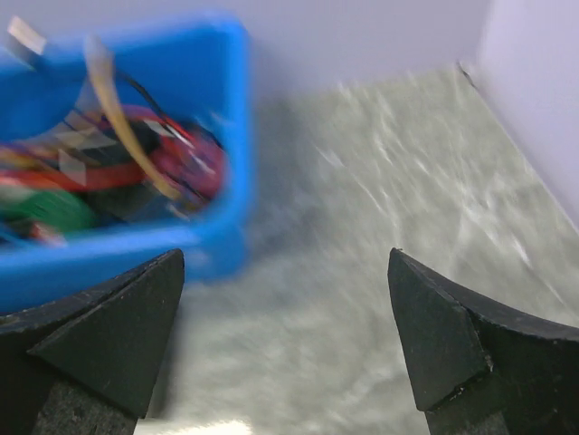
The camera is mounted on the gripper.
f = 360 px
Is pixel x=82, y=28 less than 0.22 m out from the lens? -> nope
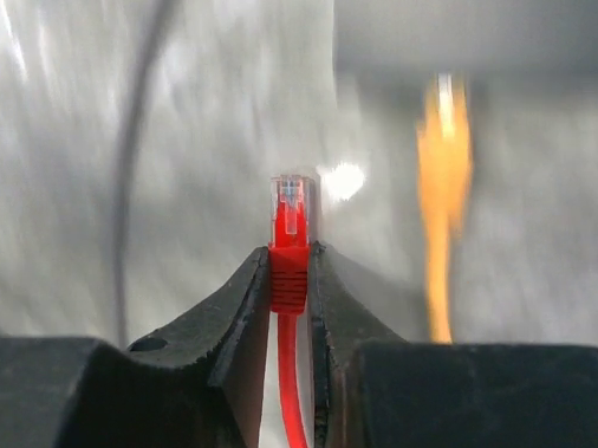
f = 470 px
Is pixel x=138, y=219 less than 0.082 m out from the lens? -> nope
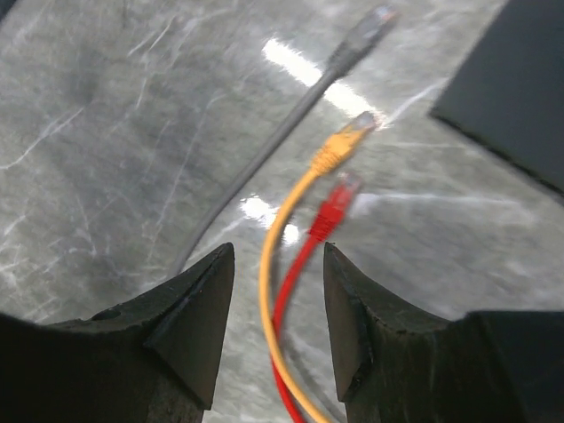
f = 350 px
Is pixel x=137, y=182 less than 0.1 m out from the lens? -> nope
